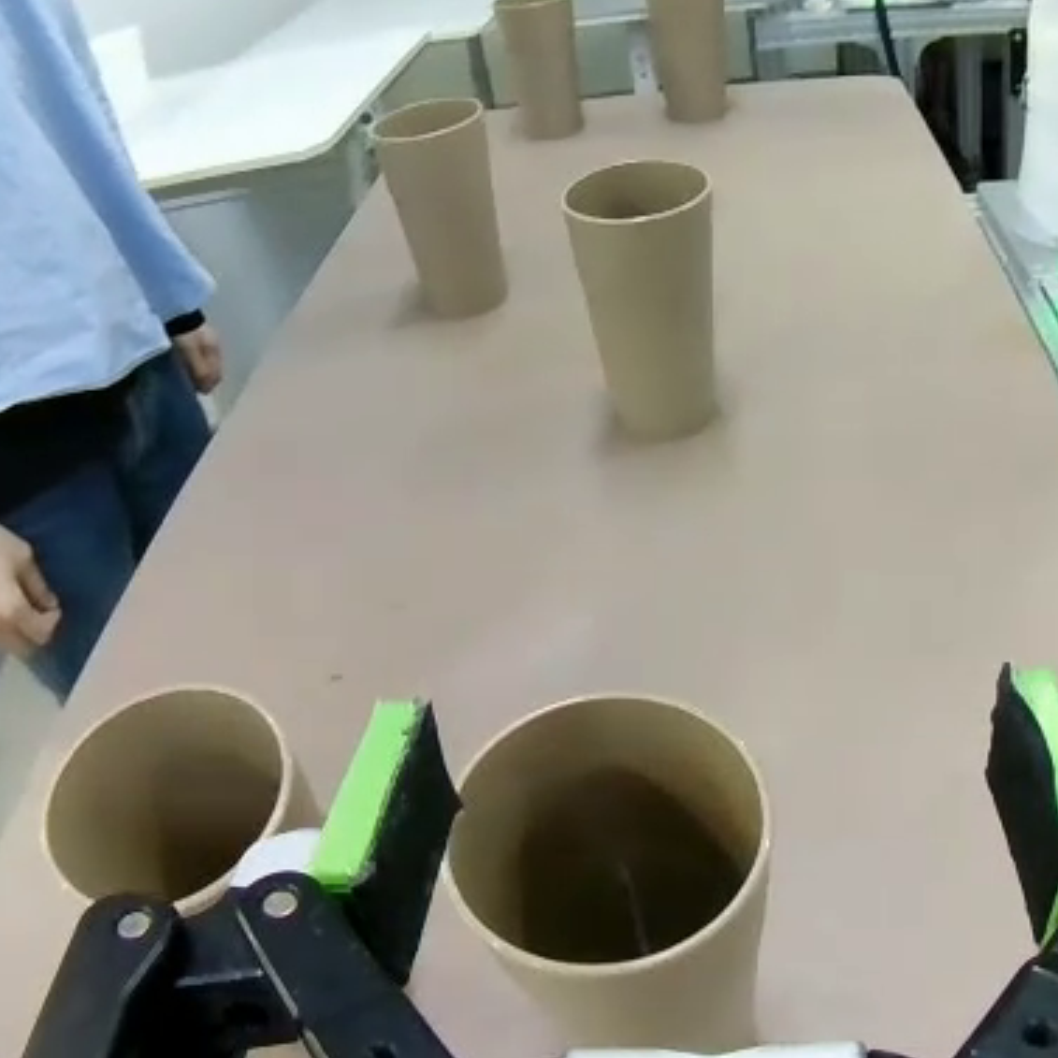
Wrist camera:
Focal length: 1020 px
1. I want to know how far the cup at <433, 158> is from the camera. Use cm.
72.2 cm
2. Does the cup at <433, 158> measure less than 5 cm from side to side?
No
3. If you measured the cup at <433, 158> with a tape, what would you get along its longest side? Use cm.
17.5 cm
